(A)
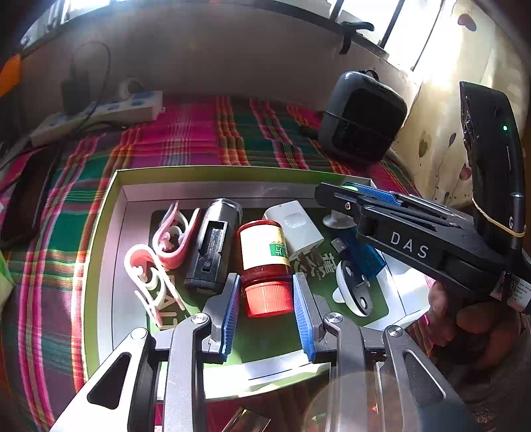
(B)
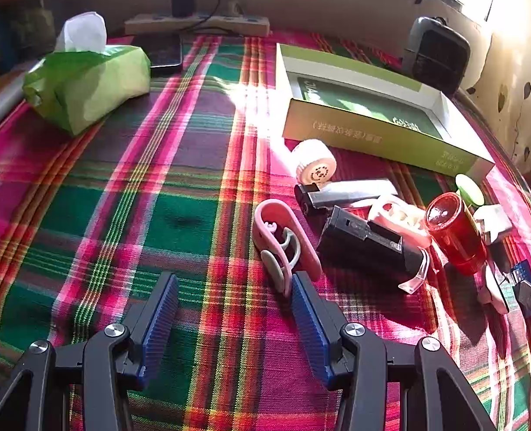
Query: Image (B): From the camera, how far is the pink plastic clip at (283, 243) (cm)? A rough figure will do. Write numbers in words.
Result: fourteen centimetres
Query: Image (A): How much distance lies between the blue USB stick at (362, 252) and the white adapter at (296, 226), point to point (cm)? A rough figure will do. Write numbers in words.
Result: seven centimetres
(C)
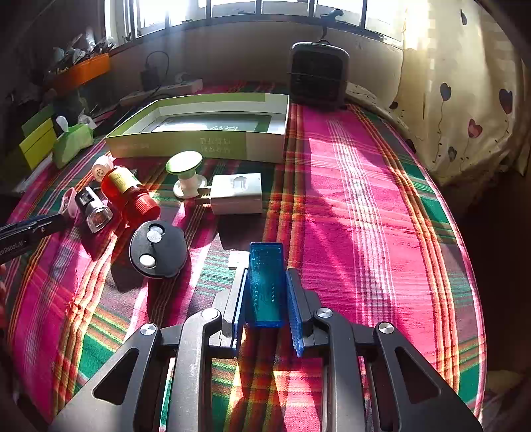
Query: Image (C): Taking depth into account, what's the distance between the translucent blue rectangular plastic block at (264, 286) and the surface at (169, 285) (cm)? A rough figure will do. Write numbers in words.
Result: six centimetres
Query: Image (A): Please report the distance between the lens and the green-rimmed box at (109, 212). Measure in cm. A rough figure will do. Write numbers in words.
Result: eleven centimetres
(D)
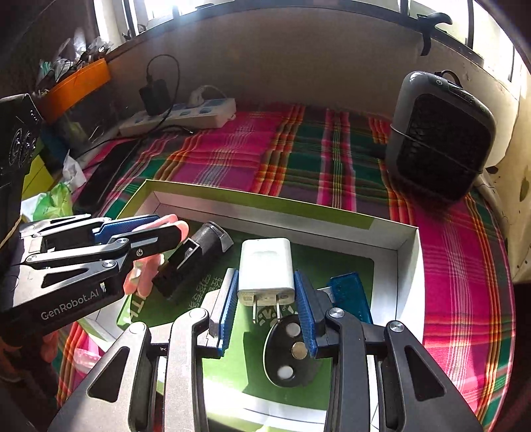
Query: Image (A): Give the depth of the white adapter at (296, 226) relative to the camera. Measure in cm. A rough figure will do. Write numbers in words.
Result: fifteen centimetres
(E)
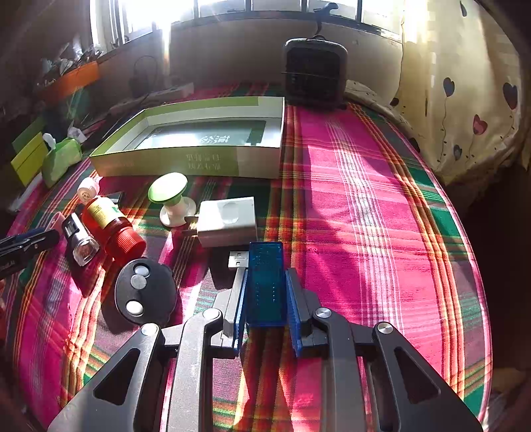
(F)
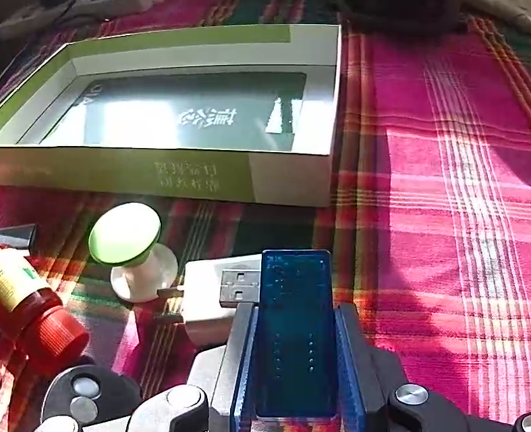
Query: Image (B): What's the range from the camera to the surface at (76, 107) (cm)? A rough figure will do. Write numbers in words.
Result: sixteen centimetres
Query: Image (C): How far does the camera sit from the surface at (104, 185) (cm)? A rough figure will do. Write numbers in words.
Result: thirteen centimetres
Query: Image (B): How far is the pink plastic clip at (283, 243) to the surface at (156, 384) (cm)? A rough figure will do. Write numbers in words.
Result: nine centimetres
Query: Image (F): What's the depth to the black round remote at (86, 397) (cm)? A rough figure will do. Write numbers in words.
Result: thirteen centimetres
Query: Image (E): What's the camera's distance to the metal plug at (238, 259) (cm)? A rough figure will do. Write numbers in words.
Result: thirteen centimetres
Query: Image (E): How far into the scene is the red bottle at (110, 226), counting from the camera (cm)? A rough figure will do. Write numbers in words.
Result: eleven centimetres
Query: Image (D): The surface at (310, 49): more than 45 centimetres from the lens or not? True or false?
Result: false
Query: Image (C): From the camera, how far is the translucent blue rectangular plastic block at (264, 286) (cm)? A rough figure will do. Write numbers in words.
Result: eleven centimetres
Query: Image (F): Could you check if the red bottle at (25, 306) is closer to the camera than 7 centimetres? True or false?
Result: false
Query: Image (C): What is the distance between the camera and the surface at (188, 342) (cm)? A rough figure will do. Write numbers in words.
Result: six centimetres
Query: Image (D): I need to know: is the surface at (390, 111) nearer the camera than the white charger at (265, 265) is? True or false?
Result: false
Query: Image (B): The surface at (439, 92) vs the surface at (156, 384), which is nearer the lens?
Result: the surface at (156, 384)
